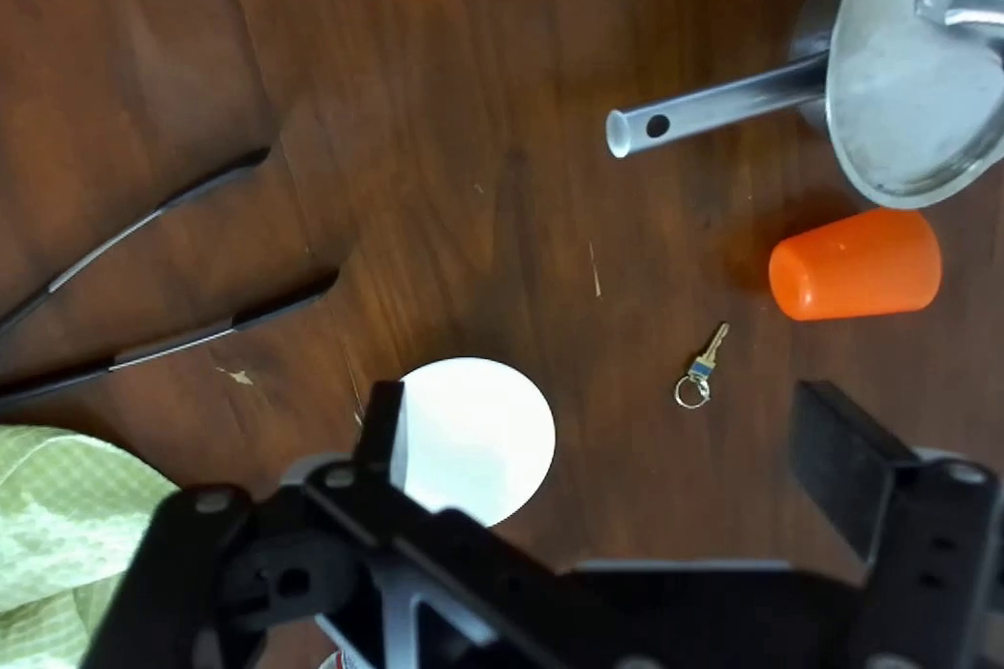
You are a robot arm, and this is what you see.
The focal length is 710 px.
What depth does the camera see the key at?
(A) 111.6 cm
(B) 53.5 cm
B

What's the grasp width for the whole cup?
(A) 3.9 cm
(B) 1.3 cm
(C) 2.2 cm
(D) 6.7 cm
D

Could you work out the distance between the bowl seen at (482,437) and the key seen at (701,367)?
(A) 8.7 cm
(B) 69.6 cm
(C) 17.4 cm
(D) 34.8 cm
C

